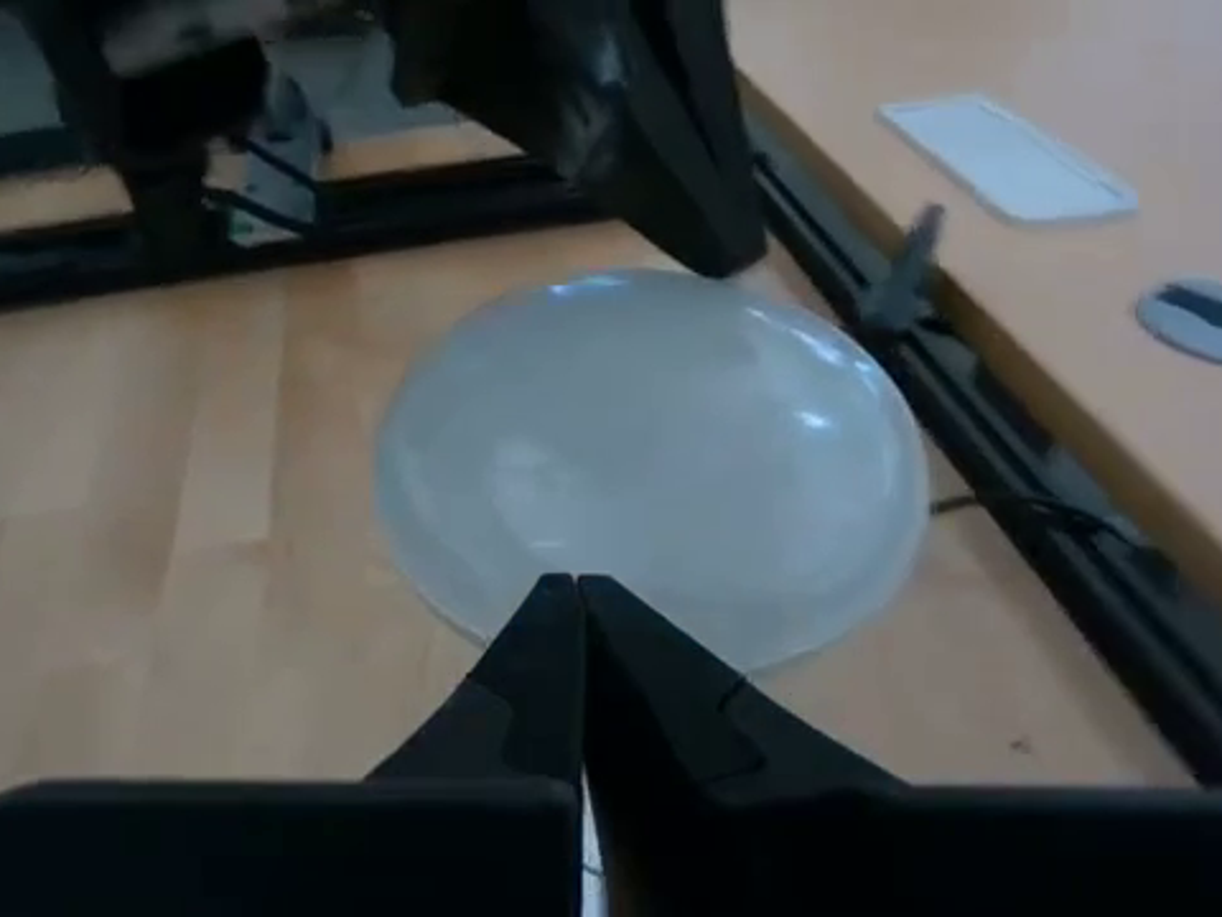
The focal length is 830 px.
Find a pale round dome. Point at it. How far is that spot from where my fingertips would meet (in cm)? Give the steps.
Where the fingertips would meet: pixel (574, 604), depth ≈ 10.9 cm
Pale round dome: pixel (647, 434), depth ≈ 15.5 cm
Forward = object depth - fingertip depth = 15.5 - 10.9 = 4.6 cm
Right of the fingertips ≈ 1.8 cm
Down from the fingertips ≈ -2.4 cm
Straight-line distance = sqrt(forward^2 + right^2 + down^2) = sqrt(4.6^2 + 1.8^2 + (-2.4)^2) = 5.5 cm
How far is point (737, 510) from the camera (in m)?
0.147
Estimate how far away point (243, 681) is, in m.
0.309
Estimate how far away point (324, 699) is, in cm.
30.1
